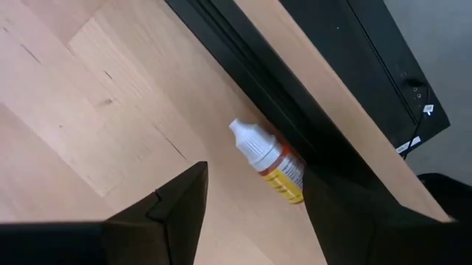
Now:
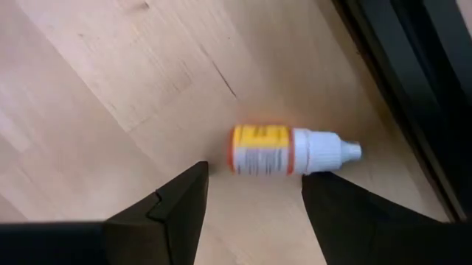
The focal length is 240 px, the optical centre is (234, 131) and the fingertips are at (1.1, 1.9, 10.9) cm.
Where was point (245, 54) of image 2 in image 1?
[187, 129]
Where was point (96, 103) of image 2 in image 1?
[75, 176]
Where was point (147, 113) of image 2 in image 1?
[118, 180]
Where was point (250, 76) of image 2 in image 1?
[193, 144]
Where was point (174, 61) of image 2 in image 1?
[136, 138]
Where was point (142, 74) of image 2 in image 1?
[111, 150]
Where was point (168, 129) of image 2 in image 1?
[135, 190]
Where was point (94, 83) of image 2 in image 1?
[73, 161]
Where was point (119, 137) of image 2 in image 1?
[96, 202]
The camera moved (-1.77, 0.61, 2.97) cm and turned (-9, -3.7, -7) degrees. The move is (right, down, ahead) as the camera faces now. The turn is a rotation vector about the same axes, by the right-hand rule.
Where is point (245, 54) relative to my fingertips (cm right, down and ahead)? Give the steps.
Match in image 1: (187, 129)
Lens distortion: small
Corrected for the turn = (187, 129) rotated by (9, 3.7, 7) degrees = (205, 86)
Parallax in x = 205 - 245 = -40 px
Pixels from centre = 205 - 234 = -29 px
Depth = (focal length * move right - pixels from centre * move ahead) / parallax = (240 * (-1.77) - (-29) * 2.97) / (-40) = (-424.8 - (-86.13)) / (-40) = -338.67 / (-40) = 8.5 cm
Right of the camera = (x - centre x) * depth / focal length = (245 - 234) * 8.5 / 240 = 0.4 cm
Down from the camera = (y - centre y) * depth / focal length = (54 - 131) * 8.5 / 240 = -2.7 cm
Offset = (right, down, depth) - fingertips = (0.4, -2.7, 8.5) - (1.1, 1.9, 10.9) = (-0.7, -4.6, -2.4) cm
Is that point where the fingertips would close? no
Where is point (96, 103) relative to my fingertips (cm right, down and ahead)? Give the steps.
Match in image 1: (75, 176)
Lens distortion: small, but the parallax is too slight for a reliable depth
Estimated depth: about 10.4 cm
Right of the camera = (x - centre x) * depth / focal length = (96 - 234) * 10.4 / 240 = -6.0 cm
Down from the camera = (y - centre y) * depth / focal length = (103 - 131) * 10.4 / 240 = -1.2 cm
Offset = (right, down, depth) - fingertips = (-6.0, -1.2, 10.4) - (1.1, 1.9, 10.9) = (-7.1, -3.1, -0.5) cm
Is that point where the fingertips would close? no
